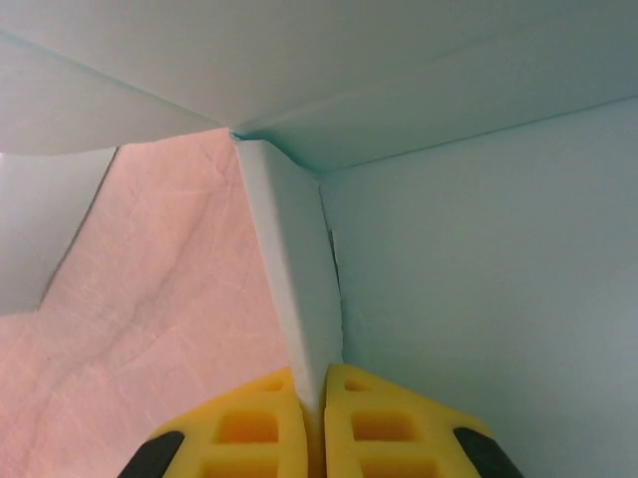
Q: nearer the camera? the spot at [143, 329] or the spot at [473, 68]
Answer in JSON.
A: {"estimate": "spot at [473, 68]"}
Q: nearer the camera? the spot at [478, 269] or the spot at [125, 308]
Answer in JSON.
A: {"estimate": "spot at [478, 269]"}
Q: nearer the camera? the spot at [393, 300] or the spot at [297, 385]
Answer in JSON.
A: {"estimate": "spot at [297, 385]"}
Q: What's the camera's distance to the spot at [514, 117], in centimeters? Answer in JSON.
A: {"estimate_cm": 8.2}
